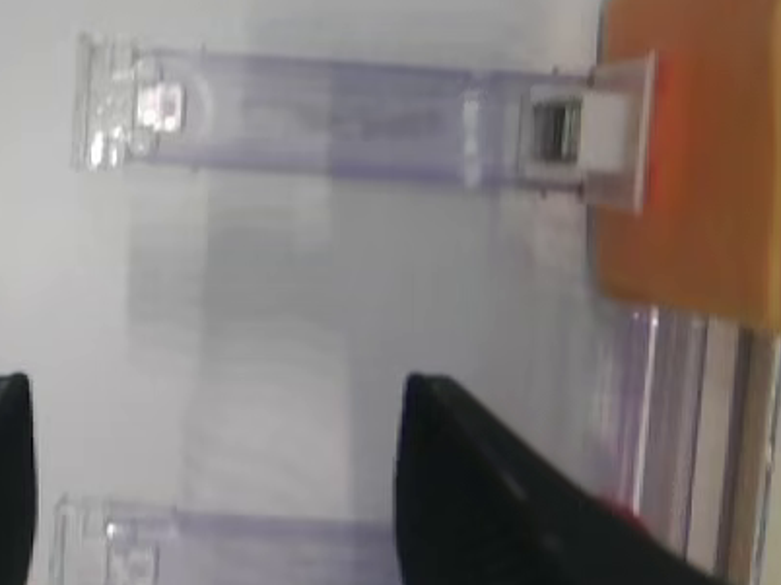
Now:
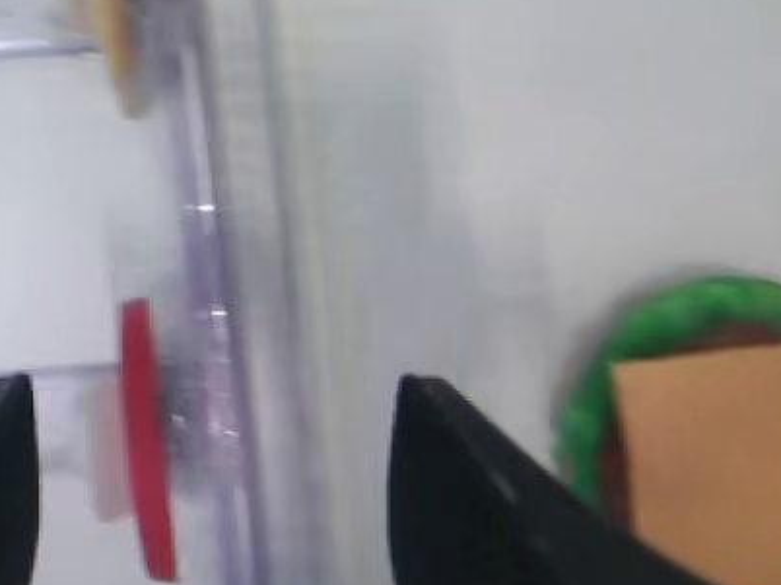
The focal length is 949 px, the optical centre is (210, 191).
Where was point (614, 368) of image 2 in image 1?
out of view
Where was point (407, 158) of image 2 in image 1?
out of view
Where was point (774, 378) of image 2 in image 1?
out of view
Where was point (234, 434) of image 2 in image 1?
out of view
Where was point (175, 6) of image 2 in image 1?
hidden
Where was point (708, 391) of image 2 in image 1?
out of view
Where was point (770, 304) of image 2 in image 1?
out of view
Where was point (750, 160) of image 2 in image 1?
out of view
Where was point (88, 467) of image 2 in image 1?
out of view
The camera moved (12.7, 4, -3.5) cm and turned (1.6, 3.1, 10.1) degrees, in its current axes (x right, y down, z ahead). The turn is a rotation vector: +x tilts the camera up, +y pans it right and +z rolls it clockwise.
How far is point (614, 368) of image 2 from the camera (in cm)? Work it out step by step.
In image 1: out of view, so can't triangulate
Depth by eye ≈ 29.1 cm
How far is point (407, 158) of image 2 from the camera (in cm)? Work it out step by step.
In image 1: out of view, so can't triangulate
Depth by eye ≈ 32.6 cm
